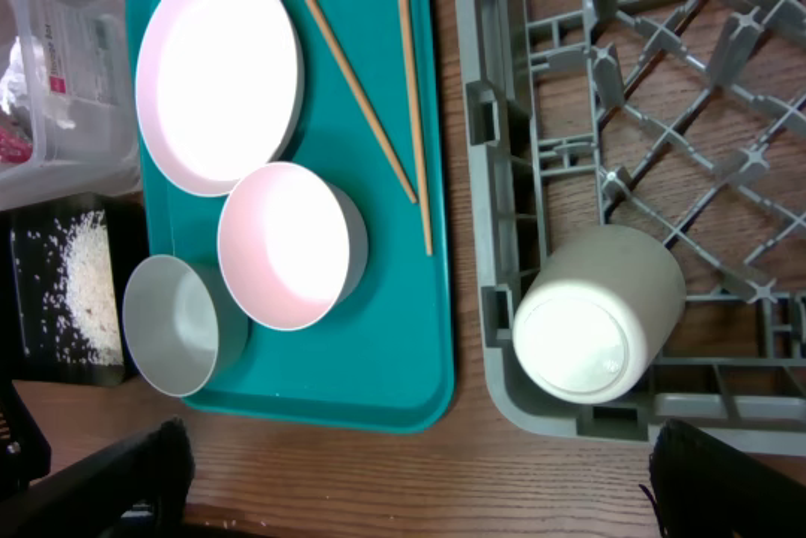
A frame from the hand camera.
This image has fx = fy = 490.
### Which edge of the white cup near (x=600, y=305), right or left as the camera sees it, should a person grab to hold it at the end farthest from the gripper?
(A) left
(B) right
(B) right

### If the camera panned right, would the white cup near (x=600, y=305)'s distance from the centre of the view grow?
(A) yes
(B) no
(B) no

